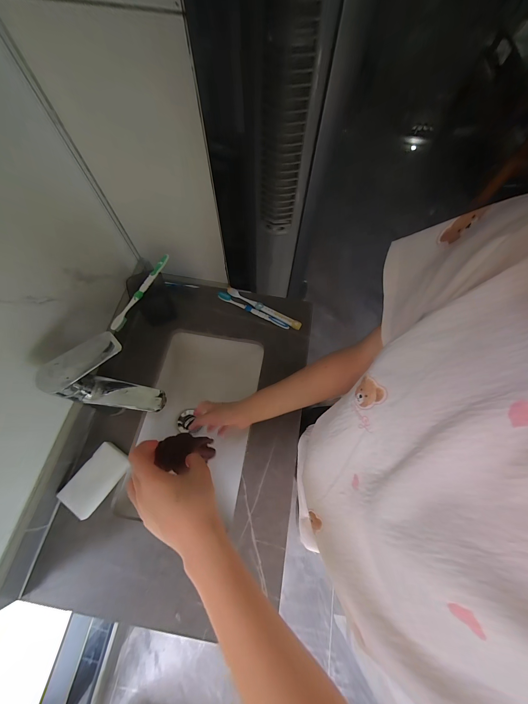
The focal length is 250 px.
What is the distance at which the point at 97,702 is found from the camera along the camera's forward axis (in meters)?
0.87

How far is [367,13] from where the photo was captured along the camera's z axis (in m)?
0.61

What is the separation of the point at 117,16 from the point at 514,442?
48.0 cm

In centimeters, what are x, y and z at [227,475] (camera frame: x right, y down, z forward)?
(-7.4, 25.3, 51.8)

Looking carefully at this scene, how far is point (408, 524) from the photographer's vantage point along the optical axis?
17.6 centimetres

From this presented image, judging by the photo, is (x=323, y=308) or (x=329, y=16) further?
(x=323, y=308)

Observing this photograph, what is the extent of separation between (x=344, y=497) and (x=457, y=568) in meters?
0.14

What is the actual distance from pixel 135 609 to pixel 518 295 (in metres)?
0.58

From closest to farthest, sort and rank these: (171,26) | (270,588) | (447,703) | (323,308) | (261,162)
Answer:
(447,703), (171,26), (270,588), (261,162), (323,308)

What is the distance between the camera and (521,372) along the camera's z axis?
14.7cm

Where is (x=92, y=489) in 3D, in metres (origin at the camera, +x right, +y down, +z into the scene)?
(-0.285, 0.228, 0.419)

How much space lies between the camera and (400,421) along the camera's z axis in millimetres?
204

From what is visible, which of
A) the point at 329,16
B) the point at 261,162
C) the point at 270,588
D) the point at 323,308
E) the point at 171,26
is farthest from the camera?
the point at 323,308

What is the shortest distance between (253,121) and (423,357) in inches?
30.80

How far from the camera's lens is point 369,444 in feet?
0.76

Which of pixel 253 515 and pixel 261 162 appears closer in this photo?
pixel 253 515

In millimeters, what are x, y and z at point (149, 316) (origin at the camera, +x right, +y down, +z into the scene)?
(-239, -73, 529)

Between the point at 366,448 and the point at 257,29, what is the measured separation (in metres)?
0.72

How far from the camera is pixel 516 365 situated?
5.91 inches

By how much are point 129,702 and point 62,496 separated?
1.10 m

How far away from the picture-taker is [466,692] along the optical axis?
144 millimetres

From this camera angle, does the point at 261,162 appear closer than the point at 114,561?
No

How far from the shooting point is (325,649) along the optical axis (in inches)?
38.58
